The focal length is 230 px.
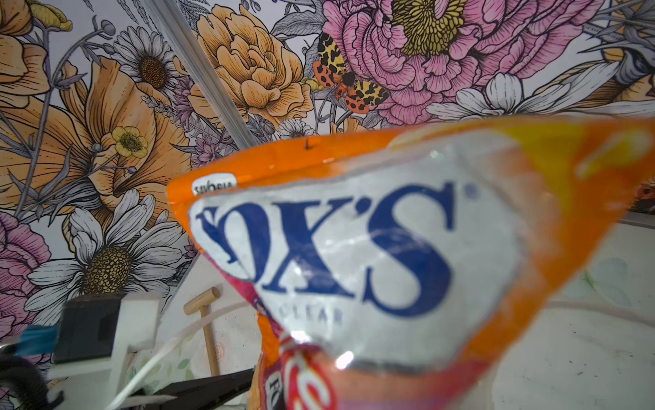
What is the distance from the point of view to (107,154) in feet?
1.423

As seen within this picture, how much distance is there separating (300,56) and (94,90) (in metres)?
0.366

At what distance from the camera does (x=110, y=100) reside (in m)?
0.422

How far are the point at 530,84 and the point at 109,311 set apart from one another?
0.523 meters

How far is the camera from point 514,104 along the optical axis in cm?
35.9

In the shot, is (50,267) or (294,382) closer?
(294,382)

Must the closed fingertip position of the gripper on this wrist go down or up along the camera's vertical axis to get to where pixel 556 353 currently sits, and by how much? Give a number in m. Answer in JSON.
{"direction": "down", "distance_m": 0.139}

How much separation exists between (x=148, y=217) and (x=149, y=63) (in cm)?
30.1

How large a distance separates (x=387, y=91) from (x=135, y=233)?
0.592 meters

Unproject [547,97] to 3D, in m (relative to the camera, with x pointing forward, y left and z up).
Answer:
(0.336, -0.331, 0.165)

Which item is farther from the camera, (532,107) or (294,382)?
(532,107)

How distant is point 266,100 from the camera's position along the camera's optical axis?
1.868 feet

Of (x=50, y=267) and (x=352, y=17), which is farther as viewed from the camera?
(x=50, y=267)

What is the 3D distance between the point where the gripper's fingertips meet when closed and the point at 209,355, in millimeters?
475

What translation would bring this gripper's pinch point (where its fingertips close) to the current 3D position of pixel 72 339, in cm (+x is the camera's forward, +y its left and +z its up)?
(3.1, 13.5, -1.1)

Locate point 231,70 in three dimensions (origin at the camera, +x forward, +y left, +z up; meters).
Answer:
(0.538, 0.209, 0.321)

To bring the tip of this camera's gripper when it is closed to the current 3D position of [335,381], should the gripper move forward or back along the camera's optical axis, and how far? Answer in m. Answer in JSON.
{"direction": "back", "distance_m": 0.032}

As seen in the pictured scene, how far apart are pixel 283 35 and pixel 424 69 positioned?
25.8 cm

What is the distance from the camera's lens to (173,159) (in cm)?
54.5

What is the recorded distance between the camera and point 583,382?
1.054 ft

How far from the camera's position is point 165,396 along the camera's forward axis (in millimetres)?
166

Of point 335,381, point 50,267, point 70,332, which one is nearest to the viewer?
point 335,381

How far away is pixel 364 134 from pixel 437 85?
407 millimetres

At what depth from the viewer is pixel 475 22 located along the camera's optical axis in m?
0.303

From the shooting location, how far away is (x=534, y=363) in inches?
13.49

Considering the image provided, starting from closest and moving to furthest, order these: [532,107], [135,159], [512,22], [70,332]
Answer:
1. [70,332]
2. [512,22]
3. [532,107]
4. [135,159]

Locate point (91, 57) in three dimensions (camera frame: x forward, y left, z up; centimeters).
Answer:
(38.9, 38.8, 25.5)
